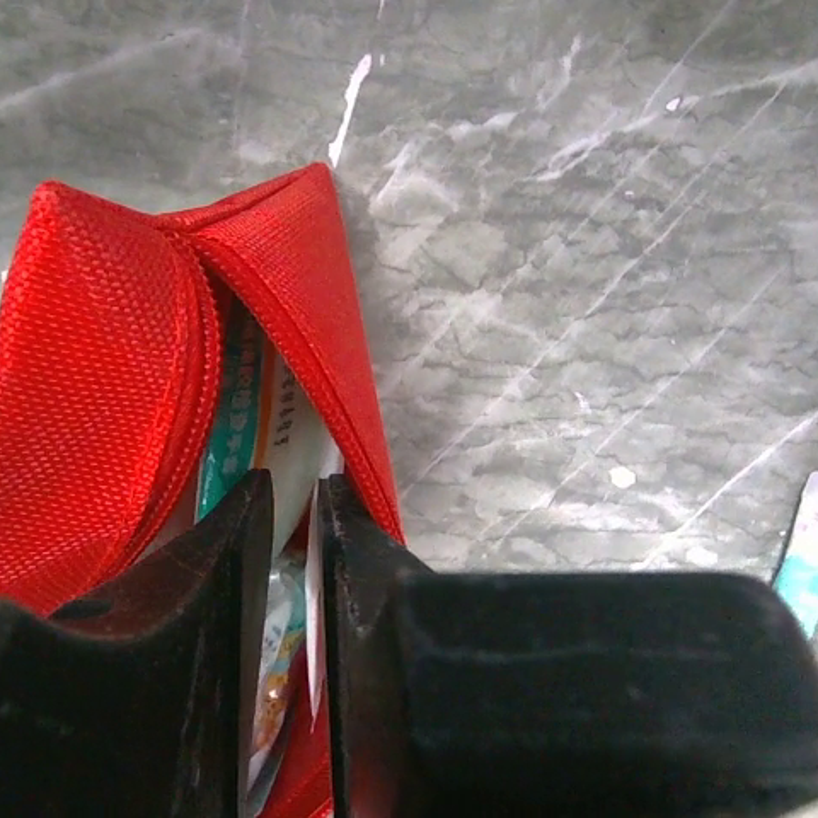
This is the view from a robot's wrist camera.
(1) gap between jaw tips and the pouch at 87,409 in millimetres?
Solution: about 64 mm
